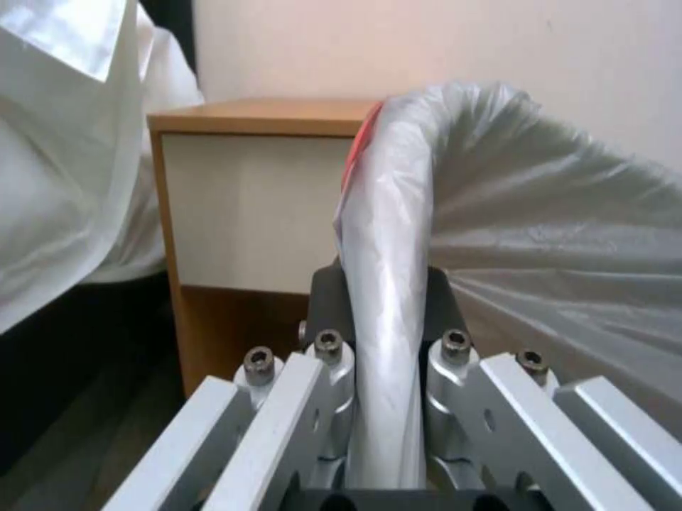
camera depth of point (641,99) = 62.4cm.
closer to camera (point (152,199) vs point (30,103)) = Point (30,103).
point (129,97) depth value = 27.1cm.
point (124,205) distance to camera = 30.5cm.
